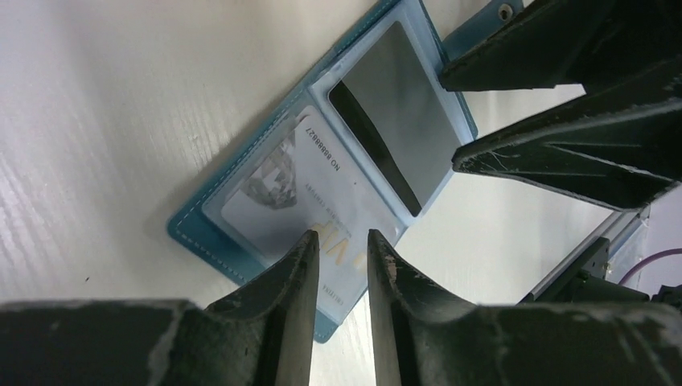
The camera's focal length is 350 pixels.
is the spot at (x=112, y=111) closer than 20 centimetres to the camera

yes

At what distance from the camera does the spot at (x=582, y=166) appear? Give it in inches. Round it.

6 inches

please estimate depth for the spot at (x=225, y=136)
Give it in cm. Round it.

13 centimetres

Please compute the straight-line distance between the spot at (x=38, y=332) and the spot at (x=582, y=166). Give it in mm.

177 millimetres

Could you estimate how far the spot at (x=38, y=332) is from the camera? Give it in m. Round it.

0.03 metres

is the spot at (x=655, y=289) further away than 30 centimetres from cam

yes

